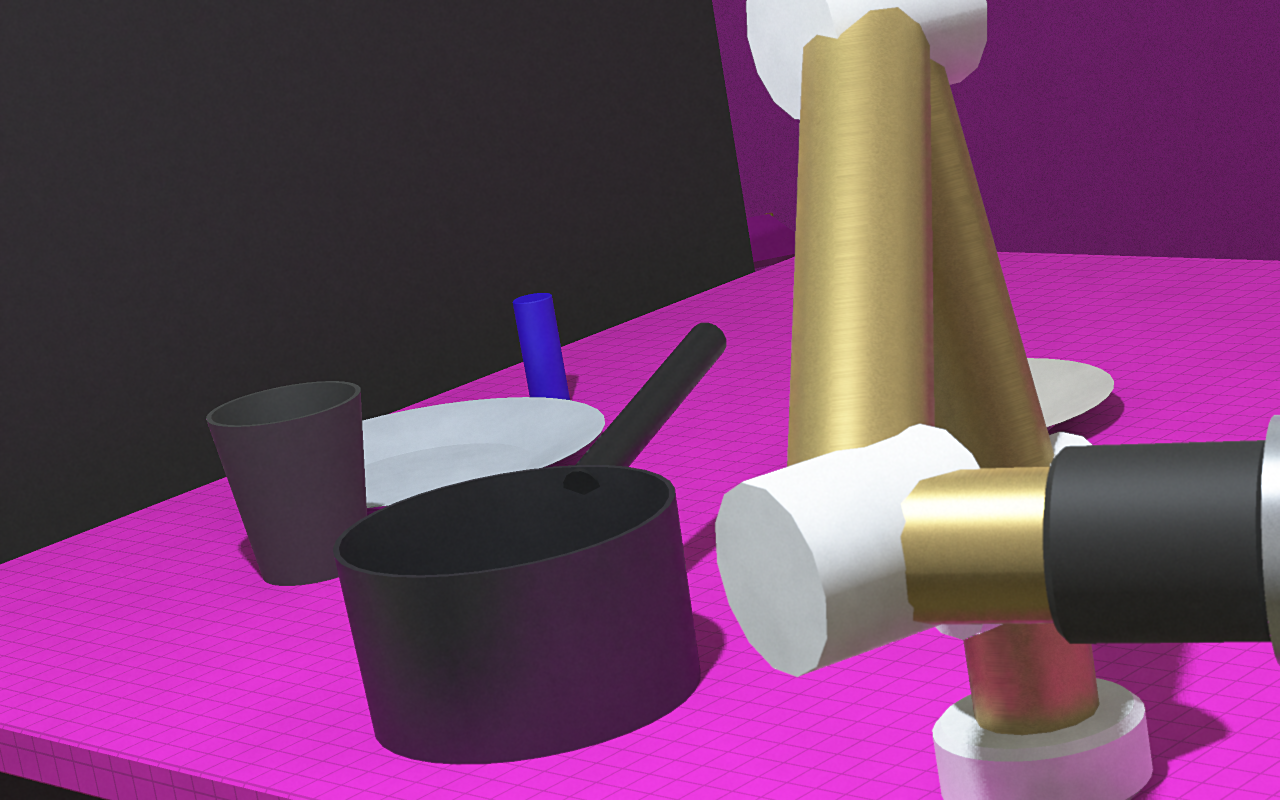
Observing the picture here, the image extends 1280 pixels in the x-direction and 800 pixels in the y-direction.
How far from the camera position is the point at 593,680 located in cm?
142.5

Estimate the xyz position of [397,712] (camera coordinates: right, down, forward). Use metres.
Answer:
(-0.116, 0.149, 1.451)

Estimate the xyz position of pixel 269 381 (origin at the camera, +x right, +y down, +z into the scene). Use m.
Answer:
(-0.266, -0.013, 2.177)

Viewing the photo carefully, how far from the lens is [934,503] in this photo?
1.014 m

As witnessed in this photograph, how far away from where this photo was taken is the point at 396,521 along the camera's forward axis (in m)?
1.543

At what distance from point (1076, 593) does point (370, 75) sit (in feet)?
4.323

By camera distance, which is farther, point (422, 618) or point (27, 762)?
point (27, 762)

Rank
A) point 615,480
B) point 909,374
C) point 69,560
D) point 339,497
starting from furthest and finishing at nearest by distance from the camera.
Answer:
point 69,560 > point 339,497 > point 615,480 > point 909,374

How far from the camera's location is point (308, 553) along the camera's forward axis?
1759mm

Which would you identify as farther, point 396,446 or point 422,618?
point 396,446

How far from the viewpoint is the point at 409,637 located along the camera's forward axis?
1427 mm

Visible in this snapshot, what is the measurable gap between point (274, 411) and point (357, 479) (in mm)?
81

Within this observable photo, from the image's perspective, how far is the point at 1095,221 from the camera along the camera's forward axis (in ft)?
16.909

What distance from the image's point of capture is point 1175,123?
514.1 cm

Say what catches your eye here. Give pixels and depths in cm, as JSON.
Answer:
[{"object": "cup", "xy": [294, 474], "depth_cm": 174.1}, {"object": "pot", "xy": [535, 622], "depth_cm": 141.1}]

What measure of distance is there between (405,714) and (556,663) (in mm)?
83

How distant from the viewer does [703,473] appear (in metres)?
1.857

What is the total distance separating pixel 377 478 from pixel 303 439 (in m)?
0.226
